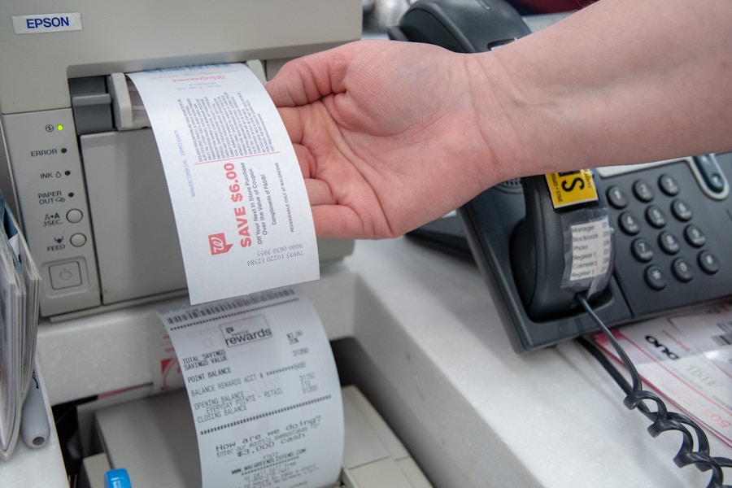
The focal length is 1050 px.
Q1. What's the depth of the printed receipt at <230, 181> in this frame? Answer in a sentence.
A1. The printed receipt at <230, 181> appears at a camera distance of 587mm.

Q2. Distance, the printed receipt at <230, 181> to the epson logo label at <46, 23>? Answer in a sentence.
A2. Measured in 3D, the distance from the printed receipt at <230, 181> to the epson logo label at <46, 23> is 136mm.

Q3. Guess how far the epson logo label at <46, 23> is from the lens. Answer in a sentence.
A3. The distance from the camera to the epson logo label at <46, 23> is 590mm.

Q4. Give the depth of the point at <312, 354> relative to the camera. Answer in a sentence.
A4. The depth of the point at <312, 354> is 679mm.

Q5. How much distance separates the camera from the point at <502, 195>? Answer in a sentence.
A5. The camera is separated from the point at <502, 195> by 711mm.

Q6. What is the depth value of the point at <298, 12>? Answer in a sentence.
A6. Seen from the camera, the point at <298, 12> lies at a depth of 651mm.

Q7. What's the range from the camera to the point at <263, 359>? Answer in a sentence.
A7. From where the picture was taken, the point at <263, 359> is about 664mm away.

